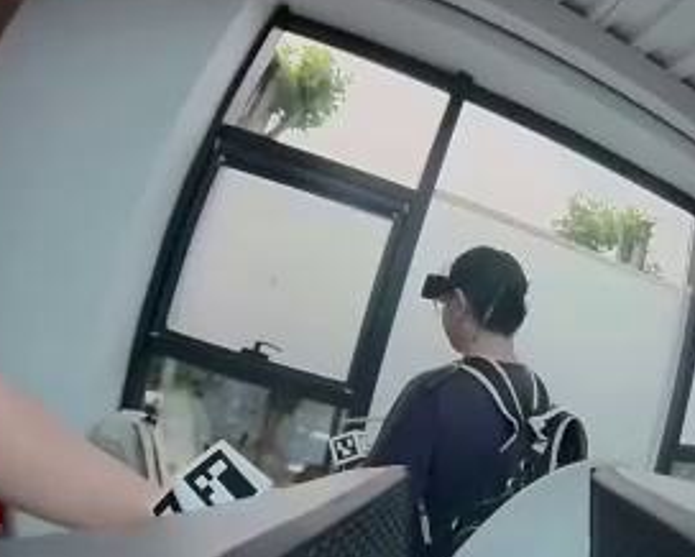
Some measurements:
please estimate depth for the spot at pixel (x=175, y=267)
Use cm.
165.2
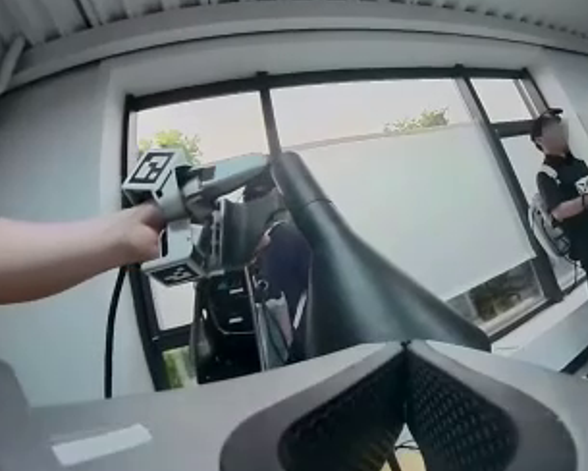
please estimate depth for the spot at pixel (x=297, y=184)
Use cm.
32.4
